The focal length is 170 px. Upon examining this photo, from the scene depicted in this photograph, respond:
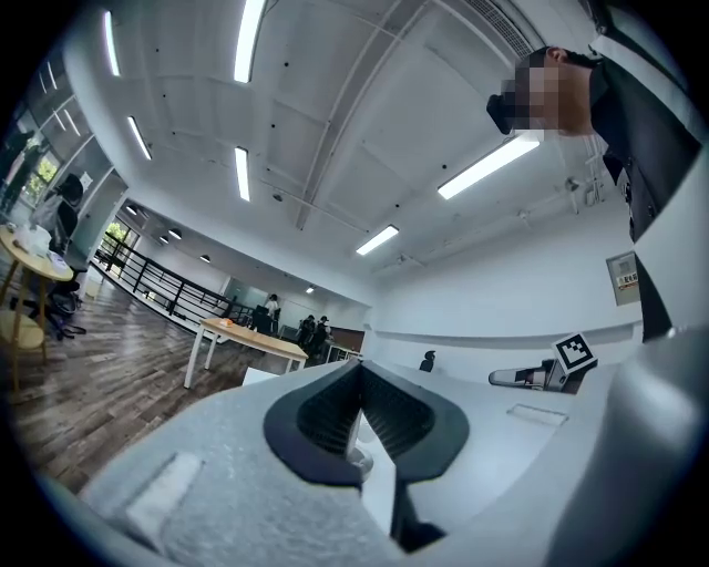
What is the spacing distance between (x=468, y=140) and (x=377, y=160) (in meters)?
1.266

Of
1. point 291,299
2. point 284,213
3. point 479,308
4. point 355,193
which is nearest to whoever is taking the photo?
point 479,308

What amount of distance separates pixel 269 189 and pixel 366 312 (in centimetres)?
408.3

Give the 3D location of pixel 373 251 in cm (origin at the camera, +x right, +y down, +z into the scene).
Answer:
(45.4, -66.9, 425.6)

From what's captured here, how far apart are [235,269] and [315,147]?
14.250 ft

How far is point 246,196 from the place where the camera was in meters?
2.556

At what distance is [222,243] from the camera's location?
3289mm

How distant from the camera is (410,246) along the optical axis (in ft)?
11.806

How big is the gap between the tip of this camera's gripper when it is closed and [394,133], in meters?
2.560

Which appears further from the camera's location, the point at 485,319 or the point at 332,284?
the point at 332,284

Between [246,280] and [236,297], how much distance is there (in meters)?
0.643

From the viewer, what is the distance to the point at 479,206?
2134 millimetres

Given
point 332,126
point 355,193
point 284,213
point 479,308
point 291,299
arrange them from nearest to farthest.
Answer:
point 332,126 < point 479,308 < point 355,193 < point 284,213 < point 291,299

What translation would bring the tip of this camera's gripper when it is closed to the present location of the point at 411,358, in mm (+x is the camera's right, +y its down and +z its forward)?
(1109, 1584, 2975)

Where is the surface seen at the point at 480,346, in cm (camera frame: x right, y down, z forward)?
(184.7, 102.4, 204.4)

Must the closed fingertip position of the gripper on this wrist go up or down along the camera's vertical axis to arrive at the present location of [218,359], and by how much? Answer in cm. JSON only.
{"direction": "down", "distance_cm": 131.8}

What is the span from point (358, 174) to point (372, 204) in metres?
0.643

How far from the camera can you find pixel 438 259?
11.106 ft

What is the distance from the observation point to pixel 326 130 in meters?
1.786

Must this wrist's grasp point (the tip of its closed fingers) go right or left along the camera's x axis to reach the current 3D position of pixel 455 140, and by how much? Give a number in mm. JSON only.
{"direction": "right", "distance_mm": 1212}

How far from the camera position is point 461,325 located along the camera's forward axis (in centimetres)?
239.6

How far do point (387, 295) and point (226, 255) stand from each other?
17.007 ft

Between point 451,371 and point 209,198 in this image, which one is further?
point 209,198

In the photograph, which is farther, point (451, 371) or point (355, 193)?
point (355, 193)

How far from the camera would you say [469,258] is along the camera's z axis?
2.691 metres

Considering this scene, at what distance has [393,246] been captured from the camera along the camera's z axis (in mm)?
3792

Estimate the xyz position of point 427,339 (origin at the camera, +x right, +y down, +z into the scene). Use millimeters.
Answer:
(1370, 1202, 2974)
